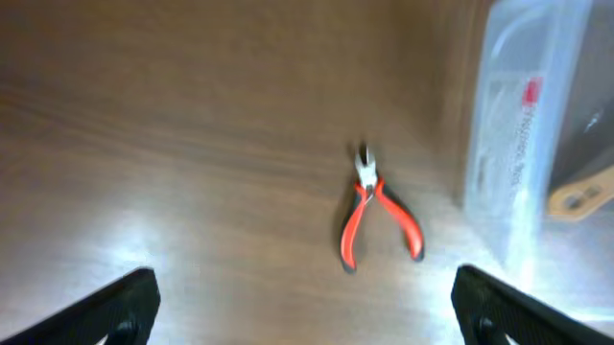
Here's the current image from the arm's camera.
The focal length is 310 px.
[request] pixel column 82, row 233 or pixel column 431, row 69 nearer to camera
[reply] Pixel column 431, row 69, it seems.
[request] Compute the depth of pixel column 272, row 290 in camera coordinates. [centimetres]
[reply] About 29.2cm from the camera.
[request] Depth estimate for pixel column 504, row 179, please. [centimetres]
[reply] About 24.5cm from the camera.
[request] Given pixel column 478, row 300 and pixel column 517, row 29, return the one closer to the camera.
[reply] Pixel column 478, row 300 is closest.
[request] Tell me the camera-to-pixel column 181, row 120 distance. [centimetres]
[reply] Roughly 24.7cm from the viewpoint.
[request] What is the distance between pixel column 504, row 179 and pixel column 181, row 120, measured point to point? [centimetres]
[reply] That's roughly 26.1cm.
